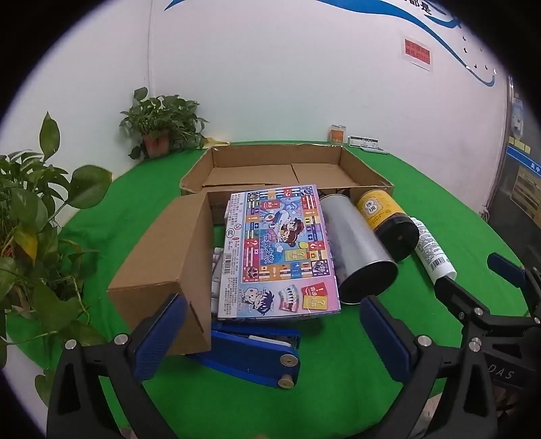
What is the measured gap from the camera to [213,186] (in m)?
0.561

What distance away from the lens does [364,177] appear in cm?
50.7

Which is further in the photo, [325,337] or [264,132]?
[264,132]

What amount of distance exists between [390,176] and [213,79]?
3.257ft

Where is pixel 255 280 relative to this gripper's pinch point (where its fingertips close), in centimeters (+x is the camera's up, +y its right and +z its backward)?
(-1.9, -1.8, -9.6)

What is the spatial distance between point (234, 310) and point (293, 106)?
3.602 feet

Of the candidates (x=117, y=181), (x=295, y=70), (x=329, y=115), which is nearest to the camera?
(x=117, y=181)

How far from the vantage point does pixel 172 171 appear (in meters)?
0.746

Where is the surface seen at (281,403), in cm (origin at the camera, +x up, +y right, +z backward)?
(-18.1, 1.0, -16.6)

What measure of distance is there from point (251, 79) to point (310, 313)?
3.716 ft

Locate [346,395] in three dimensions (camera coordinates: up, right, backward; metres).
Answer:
(-0.181, 0.083, -0.167)

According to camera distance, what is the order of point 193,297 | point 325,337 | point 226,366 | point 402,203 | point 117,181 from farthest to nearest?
point 117,181 → point 402,203 → point 325,337 → point 226,366 → point 193,297

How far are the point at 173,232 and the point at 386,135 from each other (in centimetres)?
132.8

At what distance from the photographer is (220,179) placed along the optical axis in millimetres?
597

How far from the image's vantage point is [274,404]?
0.165m

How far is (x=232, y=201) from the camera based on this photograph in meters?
0.309

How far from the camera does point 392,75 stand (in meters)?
0.805

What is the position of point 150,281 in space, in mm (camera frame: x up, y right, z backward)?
(-34, -87, -127)

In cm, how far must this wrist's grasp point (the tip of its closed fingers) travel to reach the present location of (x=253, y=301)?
9.1

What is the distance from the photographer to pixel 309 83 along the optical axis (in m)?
0.892

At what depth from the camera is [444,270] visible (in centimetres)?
25.0

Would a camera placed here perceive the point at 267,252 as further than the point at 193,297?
Yes

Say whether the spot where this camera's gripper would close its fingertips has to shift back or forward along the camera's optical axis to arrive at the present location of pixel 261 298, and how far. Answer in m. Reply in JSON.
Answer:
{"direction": "forward", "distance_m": 0.081}

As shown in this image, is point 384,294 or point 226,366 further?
point 384,294

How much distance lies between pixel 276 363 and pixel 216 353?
6.5 cm

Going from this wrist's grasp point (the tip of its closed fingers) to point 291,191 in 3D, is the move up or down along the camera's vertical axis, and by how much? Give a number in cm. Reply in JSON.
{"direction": "up", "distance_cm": 9.5}

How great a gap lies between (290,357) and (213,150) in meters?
0.648
